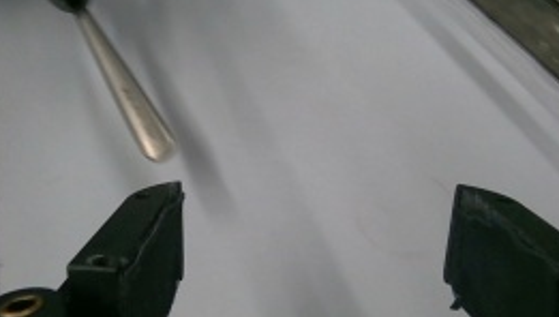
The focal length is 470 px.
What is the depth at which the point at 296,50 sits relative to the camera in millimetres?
252

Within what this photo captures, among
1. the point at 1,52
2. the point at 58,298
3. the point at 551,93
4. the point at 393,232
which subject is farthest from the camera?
the point at 1,52

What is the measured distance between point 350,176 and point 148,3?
0.182 m

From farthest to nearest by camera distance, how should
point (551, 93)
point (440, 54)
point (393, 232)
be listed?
point (440, 54)
point (551, 93)
point (393, 232)

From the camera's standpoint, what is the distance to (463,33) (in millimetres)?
241

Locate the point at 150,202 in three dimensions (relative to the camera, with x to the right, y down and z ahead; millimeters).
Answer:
(-25, 9, 90)

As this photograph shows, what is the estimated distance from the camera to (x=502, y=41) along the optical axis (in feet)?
0.768

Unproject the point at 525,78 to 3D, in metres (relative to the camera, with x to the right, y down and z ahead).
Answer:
(0.114, -0.037, 0.218)

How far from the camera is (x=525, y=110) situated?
8.18 inches

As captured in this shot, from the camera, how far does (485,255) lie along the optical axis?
8.8 cm

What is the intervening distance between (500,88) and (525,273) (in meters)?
0.163

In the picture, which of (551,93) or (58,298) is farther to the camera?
(551,93)

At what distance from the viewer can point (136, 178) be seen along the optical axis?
0.216m

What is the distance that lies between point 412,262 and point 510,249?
99mm

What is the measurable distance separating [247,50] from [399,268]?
145mm

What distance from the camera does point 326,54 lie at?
0.808 ft

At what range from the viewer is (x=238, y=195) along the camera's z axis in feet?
0.667

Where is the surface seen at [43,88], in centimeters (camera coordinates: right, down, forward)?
(-13.5, -4.0, 26.4)

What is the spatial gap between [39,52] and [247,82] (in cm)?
14.0

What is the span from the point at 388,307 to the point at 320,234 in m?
0.039

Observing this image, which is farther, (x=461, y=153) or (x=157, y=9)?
(x=157, y=9)

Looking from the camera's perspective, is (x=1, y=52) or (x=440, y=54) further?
(x=1, y=52)

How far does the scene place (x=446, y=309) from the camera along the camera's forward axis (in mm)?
163
